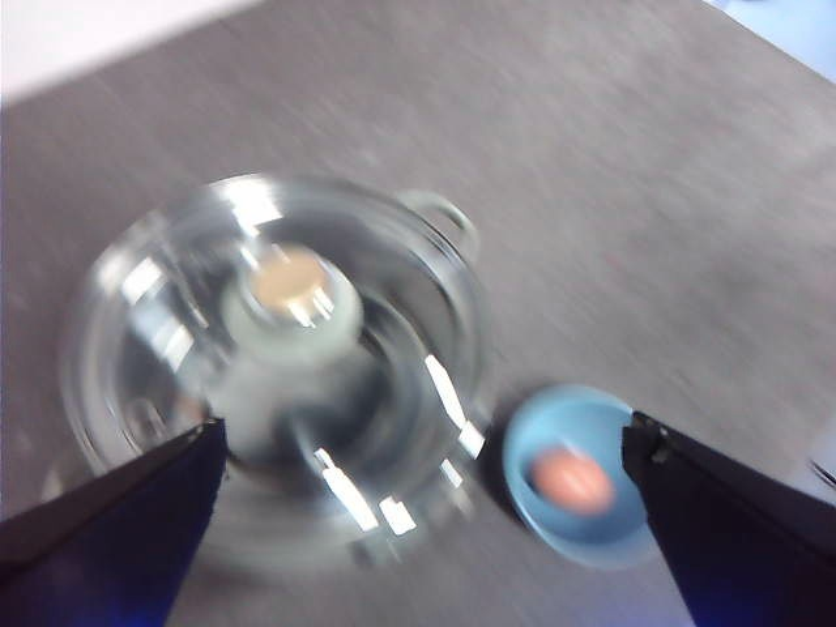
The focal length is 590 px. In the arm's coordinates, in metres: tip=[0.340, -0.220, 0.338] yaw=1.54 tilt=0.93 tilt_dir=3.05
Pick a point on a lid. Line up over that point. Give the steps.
Lid: at (303, 312)
Where the gripper would land: (388, 613)
Gap right in the picture: about -0.053 m
Gap up in the picture: about 0.117 m
Picture right, in the arm's axes = (cos(yaw), sin(yaw)) = (cos(1.54), sin(1.54)) = (0.031, 1.000)
Picture up, in the arm's axes = (-sin(yaw), cos(yaw)) = (-1.000, 0.031)
Move = gap right * picture right + gap up * picture up = -0.053 * (0.031, 1.000) + 0.117 * (-1.000, 0.031) = (-0.119, -0.049) m
Target = tip + move = (0.340, -0.220) + (-0.119, -0.049) = (0.221, -0.269) m
Length of the move = sqrt((-0.119)^2 + (-0.049)^2) = 0.129 m
Already lined up (within 0.02 m)? 0.129 >= 0.02, so no
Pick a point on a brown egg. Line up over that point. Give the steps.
Brown egg: at (570, 480)
Where the gripper would land: (388, 613)
Gap right in the picture: about 0.123 m
Gap up in the picture: about 0.079 m
Picture right, in the arm's axes = (cos(yaw), sin(yaw)) = (cos(1.54), sin(1.54)) = (0.031, 1.000)
Picture up, in the arm's axes = (-sin(yaw), cos(yaw)) = (-1.000, 0.031)
Move = gap right * picture right + gap up * picture up = 0.123 * (0.031, 1.000) + 0.079 * (-1.000, 0.031) = (-0.075, 0.125) m
Target = tip + move = (0.340, -0.220) + (-0.075, 0.125) = (0.265, -0.095) m
Length of the move = sqrt((-0.075)^2 + 0.125^2) = 0.146 m
Already lined up (within 0.02 m)? 0.146 >= 0.02, so no
